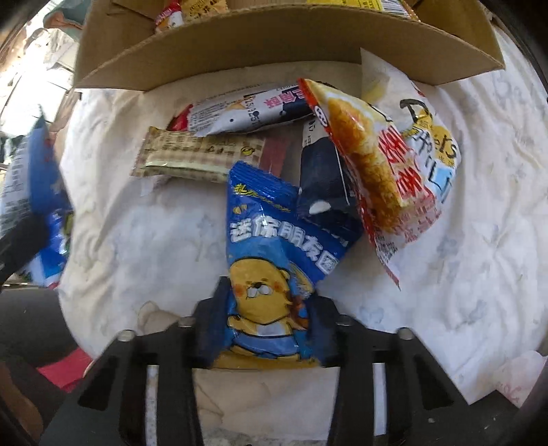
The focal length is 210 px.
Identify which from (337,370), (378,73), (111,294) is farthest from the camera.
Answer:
(111,294)

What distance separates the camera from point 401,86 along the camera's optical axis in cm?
6.9

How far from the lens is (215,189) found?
0.127 metres

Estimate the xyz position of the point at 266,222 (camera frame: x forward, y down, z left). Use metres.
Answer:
(0.086, -0.002, 0.000)

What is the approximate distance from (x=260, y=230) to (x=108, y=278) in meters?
0.153

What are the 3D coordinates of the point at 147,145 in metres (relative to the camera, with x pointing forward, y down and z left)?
(0.107, -0.050, 0.072)

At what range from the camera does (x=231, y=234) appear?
0.091 m

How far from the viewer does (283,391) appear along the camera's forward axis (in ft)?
0.342

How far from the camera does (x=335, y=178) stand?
7.2 centimetres

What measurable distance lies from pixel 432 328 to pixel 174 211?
0.603 ft

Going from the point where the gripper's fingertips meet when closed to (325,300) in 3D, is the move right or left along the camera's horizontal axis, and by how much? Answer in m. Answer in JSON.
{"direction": "right", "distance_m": 0.027}

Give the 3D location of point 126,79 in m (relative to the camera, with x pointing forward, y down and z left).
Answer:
(0.105, -0.115, 0.107)

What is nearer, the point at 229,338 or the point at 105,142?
the point at 229,338

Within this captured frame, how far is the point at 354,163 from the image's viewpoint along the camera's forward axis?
64 mm

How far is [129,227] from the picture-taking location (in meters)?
0.141

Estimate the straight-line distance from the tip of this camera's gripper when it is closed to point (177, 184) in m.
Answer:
0.090

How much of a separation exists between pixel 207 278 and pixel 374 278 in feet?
0.319

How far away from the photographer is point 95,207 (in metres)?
0.153

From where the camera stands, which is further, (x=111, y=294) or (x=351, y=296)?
(x=111, y=294)

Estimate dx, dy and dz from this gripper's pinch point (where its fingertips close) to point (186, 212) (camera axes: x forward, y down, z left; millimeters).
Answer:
(1, -47, 52)

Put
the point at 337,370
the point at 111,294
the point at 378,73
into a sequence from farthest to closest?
the point at 111,294
the point at 337,370
the point at 378,73

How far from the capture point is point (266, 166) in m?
0.099

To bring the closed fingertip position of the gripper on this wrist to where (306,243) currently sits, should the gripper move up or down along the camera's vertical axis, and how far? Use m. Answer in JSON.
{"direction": "up", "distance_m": 0.030}

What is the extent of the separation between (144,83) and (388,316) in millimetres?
247

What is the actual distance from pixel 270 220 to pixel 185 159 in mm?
57

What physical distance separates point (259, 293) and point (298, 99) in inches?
3.57

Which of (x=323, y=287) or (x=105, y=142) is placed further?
(x=105, y=142)
